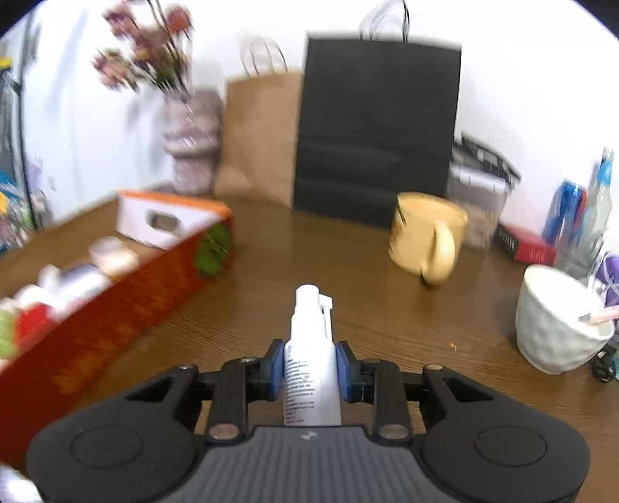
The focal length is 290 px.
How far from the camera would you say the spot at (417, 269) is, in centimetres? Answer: about 34.0 centimetres
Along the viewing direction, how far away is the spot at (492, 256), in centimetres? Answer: about 40.9 centimetres
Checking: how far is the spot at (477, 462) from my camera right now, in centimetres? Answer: about 4.1 centimetres
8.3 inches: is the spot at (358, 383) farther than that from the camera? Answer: no
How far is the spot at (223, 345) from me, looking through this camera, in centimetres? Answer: about 22.6 centimetres
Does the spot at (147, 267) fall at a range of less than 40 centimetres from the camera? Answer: yes
